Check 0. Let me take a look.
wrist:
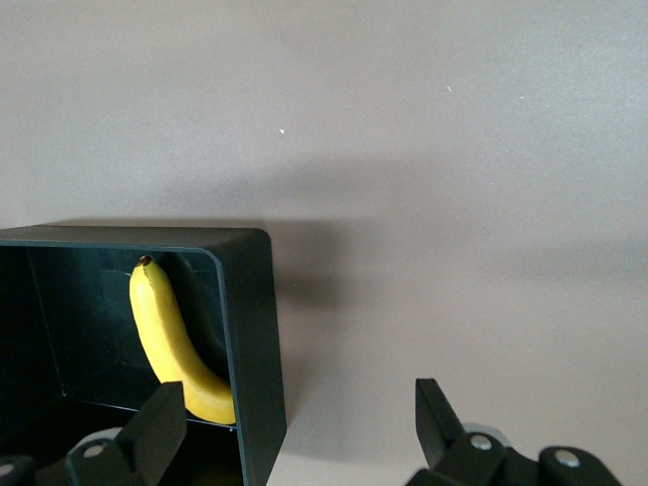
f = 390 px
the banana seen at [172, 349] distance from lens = 37cm
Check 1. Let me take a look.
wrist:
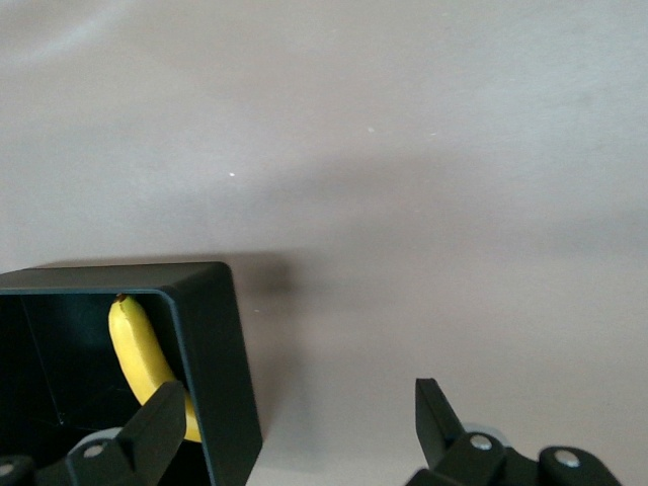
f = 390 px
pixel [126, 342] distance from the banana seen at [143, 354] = 2cm
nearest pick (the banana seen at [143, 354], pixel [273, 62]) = pixel [273, 62]
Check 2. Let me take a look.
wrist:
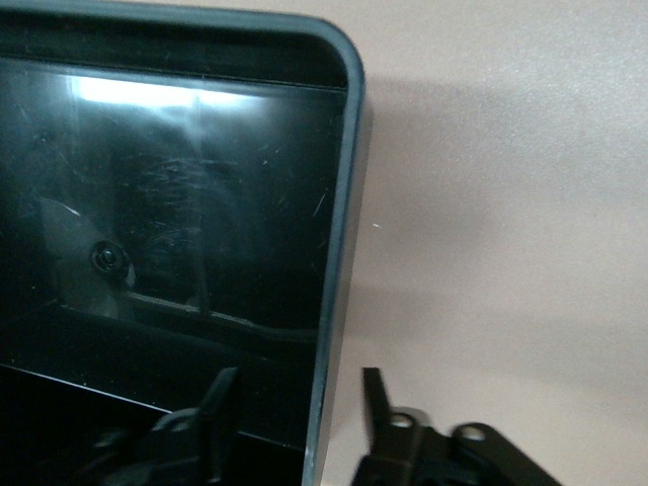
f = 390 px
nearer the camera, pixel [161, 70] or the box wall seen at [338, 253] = the box wall seen at [338, 253]
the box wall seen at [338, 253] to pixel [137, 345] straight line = 23cm
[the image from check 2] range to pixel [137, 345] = 26cm
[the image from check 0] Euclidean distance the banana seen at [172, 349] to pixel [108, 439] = 27cm
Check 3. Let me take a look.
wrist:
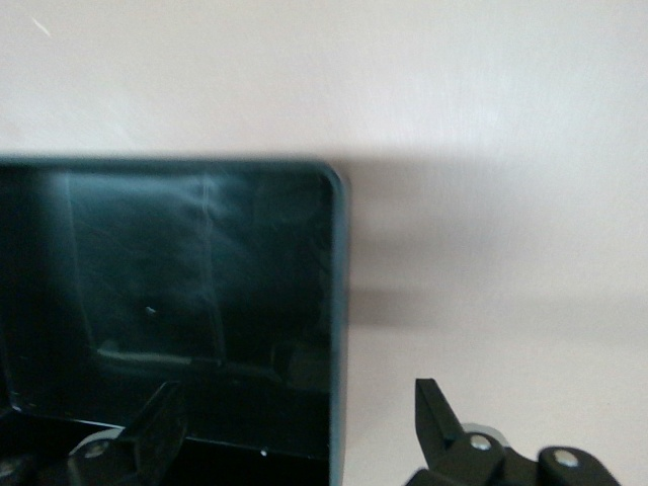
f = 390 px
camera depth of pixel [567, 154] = 22cm
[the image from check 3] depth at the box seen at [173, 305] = 30cm
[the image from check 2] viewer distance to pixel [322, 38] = 7cm
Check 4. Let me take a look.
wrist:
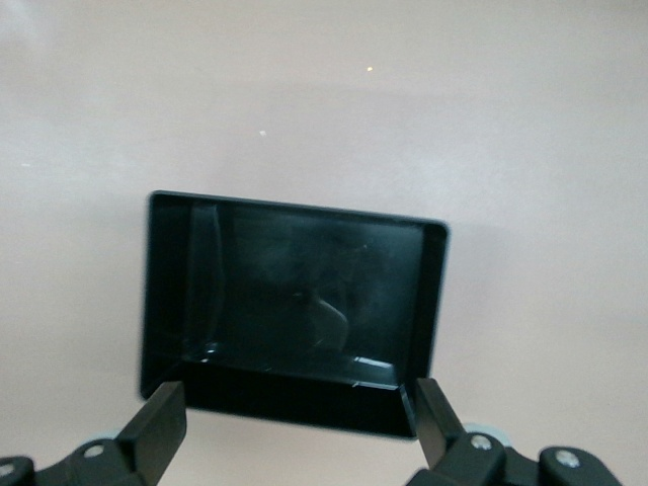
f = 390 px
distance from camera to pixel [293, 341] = 52cm
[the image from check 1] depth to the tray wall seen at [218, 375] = 35cm
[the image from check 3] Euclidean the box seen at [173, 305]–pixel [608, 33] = 32cm
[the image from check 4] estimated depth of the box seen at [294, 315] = 52cm
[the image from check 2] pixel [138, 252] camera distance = 24cm
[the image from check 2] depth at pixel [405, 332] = 21cm
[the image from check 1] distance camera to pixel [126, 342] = 40cm
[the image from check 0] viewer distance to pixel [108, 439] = 11cm
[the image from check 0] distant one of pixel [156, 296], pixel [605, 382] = pixel [156, 296]
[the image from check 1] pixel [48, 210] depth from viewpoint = 43cm
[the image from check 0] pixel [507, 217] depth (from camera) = 29cm
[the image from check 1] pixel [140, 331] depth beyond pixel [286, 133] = 7cm
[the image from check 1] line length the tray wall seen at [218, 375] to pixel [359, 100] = 26cm
